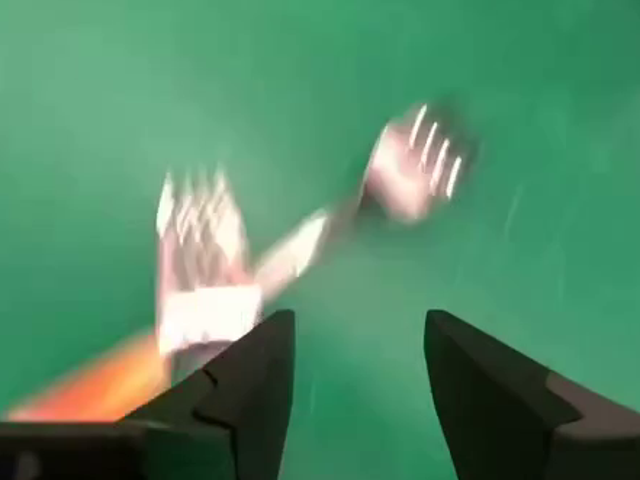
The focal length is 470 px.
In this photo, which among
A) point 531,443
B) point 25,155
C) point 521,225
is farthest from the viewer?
point 521,225

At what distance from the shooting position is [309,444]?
16.3cm

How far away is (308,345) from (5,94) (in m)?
0.131

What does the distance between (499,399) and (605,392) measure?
16.1 cm

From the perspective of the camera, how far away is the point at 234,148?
17.1cm

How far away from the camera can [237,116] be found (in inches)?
6.78

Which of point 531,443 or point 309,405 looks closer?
point 531,443

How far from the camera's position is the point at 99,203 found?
15.6 cm

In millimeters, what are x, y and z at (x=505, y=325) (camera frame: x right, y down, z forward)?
(74, 34, 189)

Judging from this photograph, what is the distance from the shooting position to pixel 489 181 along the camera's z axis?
196 mm

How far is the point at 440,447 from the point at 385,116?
0.128 m

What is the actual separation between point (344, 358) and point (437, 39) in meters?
0.135

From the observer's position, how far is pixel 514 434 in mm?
67

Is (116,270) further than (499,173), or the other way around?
(499,173)

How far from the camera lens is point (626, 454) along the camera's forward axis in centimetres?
4.6

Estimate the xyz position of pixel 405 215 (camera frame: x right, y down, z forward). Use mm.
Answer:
(33, -9, 184)

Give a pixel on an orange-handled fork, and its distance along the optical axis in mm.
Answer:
(108, 382), 147 mm

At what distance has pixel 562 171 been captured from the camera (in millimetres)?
205
